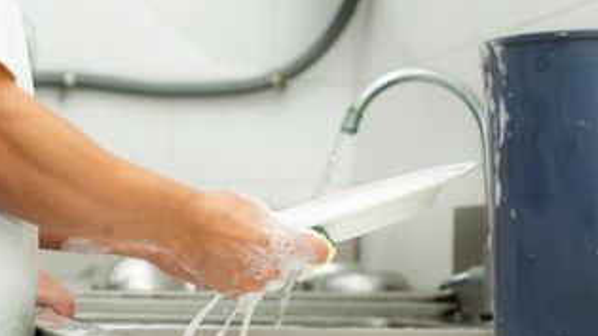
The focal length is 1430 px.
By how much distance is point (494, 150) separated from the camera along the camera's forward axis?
1.04m

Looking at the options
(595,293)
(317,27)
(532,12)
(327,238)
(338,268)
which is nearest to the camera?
(595,293)

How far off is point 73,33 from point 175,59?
236 millimetres

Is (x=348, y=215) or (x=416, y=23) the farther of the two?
(x=416, y=23)

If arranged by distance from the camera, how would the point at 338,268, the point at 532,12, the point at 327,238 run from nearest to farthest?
the point at 327,238 → the point at 532,12 → the point at 338,268

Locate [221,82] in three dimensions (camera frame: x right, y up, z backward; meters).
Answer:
(-0.17, 0.19, -3.19)

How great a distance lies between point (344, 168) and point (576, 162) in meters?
2.35

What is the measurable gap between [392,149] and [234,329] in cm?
122

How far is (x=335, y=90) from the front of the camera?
3.28 metres

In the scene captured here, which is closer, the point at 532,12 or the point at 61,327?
the point at 61,327

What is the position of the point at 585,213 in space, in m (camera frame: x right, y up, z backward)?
(0.19, -0.03, -0.97)

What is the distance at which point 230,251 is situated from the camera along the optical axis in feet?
3.92

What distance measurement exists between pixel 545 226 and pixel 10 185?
1.52ft

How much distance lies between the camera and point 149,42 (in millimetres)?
3202

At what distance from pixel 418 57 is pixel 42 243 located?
4.88ft

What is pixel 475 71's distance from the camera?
2591 millimetres

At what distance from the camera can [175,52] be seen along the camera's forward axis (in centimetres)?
321

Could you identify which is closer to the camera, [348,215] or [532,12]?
[348,215]

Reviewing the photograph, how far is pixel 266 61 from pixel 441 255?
0.73m

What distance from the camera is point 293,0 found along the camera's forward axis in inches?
129

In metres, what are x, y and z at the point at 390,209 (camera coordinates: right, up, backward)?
(0.08, -0.04, -1.27)

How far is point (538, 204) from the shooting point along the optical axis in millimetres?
993

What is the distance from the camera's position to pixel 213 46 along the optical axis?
10.6ft
